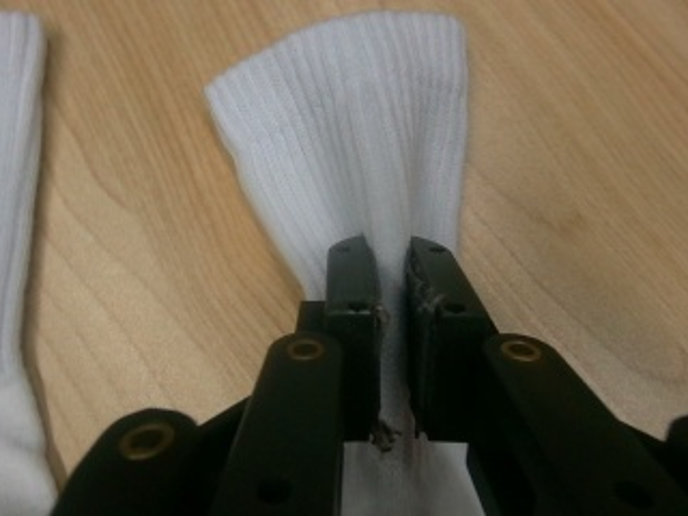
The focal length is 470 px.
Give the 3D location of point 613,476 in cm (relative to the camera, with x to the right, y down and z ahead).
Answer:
(2.9, 2.3, 4.9)

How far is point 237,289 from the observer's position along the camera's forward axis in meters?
0.114

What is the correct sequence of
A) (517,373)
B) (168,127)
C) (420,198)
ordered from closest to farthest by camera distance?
(517,373) < (420,198) < (168,127)

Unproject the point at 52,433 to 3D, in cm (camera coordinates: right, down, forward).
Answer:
(-6.8, 4.1, 10.7)

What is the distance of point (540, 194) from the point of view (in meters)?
0.120

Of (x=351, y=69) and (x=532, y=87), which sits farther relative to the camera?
(x=532, y=87)

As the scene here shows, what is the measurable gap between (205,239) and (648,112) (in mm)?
122

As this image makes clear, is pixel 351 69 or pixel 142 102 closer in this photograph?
pixel 351 69

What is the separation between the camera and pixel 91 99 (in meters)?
0.125

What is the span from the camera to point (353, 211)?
99 mm

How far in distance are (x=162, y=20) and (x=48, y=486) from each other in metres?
0.123

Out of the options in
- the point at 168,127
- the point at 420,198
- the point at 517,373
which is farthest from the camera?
the point at 168,127

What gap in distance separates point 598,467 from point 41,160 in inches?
5.42

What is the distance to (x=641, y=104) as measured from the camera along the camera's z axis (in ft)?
0.413

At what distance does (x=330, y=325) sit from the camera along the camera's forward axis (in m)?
0.077

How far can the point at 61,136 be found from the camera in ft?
0.404

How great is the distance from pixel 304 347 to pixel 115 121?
9.0cm

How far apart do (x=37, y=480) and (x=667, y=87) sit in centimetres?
18.6

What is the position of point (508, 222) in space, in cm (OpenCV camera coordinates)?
(4.2, -0.9, 11.8)

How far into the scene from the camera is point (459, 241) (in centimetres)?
11.3

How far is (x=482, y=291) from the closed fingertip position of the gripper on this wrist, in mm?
26

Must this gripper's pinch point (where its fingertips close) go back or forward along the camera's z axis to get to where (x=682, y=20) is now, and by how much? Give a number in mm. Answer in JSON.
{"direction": "forward", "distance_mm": 19}

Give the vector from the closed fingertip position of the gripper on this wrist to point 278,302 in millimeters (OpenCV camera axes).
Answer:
(-23, 2, 1)

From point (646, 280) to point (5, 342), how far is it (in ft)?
0.509

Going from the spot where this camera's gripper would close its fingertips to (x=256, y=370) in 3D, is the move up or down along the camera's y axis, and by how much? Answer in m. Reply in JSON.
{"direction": "down", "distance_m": 0.018}

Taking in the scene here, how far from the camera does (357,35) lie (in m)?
0.104

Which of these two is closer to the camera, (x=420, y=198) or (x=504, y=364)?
(x=504, y=364)
